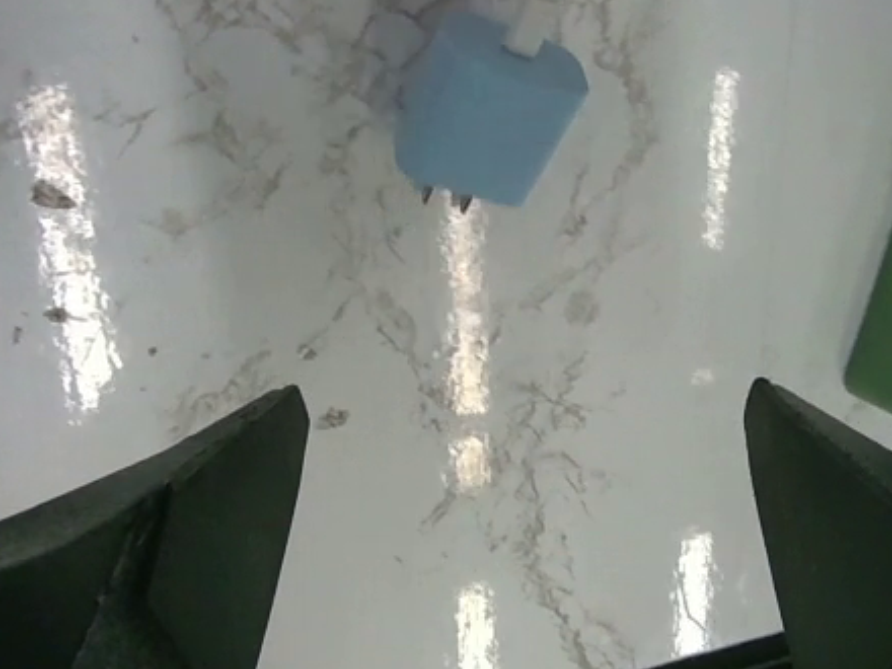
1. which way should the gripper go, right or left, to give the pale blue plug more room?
right
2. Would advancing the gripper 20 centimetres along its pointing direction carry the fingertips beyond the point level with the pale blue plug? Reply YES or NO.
YES
